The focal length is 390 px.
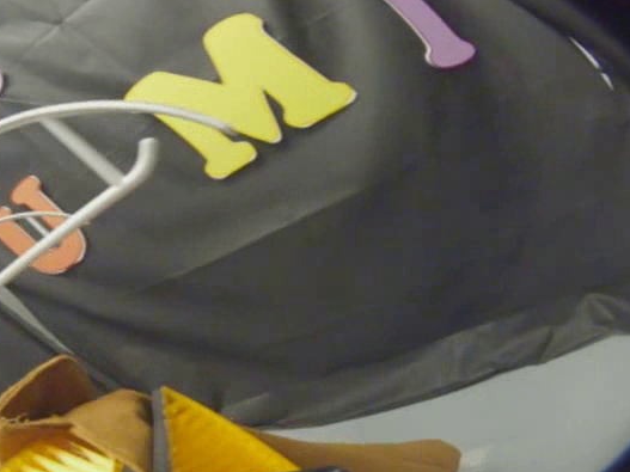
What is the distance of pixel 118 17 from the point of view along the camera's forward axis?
2.290 feet

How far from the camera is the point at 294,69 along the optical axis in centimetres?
76.9

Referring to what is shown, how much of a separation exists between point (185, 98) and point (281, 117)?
0.21 metres

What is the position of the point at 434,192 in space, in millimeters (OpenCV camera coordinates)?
(296, -119, 913)

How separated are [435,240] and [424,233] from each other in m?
0.04

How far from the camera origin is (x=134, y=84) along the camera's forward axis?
78.6 cm

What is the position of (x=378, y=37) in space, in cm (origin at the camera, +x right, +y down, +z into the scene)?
(18.7, -45.0, 72.4)

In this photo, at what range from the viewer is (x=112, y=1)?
67.6 centimetres

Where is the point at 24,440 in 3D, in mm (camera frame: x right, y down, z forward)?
(-78, 68, 75)

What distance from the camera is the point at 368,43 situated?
0.73 m

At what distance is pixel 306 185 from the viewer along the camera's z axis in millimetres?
910

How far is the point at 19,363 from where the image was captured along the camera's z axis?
2.579 feet

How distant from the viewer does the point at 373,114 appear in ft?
2.67

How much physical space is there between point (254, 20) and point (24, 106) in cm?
69.7

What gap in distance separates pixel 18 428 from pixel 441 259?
1.04 metres

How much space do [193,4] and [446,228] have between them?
79.4 cm

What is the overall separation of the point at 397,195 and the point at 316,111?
0.28 m

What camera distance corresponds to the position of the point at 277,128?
840 mm
